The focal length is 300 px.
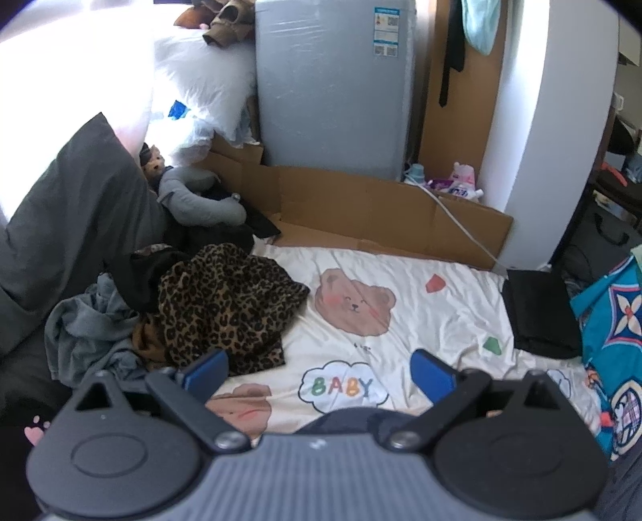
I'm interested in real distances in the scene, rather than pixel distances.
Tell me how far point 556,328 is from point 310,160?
2.953 ft

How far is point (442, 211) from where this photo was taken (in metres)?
0.791

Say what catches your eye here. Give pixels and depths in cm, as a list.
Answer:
- crumpled leopard-print garment (225, 309): 63.4 cm
- cream bear-print sheet (421, 320): 72.7 cm
- grey neck pillow (193, 196): 77.7 cm
- folded black garment (541, 312): 66.7 cm
- grey washing machine (332, 88): 71.0 cm
- dark pillow (67, 225): 51.1 cm

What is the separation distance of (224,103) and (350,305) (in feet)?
2.252

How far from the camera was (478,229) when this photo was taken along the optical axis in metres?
0.774

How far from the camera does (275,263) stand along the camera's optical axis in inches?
31.25

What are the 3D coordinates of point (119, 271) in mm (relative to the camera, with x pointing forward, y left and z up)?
(555, 443, 20)

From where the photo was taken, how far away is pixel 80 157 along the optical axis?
0.520 m

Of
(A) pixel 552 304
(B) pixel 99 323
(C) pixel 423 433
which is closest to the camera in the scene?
(C) pixel 423 433

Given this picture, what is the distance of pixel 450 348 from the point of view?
66.2cm

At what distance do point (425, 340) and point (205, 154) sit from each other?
88.5 cm

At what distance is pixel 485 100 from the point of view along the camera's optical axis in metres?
0.766

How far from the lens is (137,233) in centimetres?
69.9

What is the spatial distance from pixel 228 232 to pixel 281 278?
8.48 inches

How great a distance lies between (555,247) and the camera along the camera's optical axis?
2.387 feet

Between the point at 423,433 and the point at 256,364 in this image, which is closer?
the point at 423,433

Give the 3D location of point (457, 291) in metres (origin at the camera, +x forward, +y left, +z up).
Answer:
(0.787, -0.398, -0.030)

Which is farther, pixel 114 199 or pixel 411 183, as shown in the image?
pixel 411 183
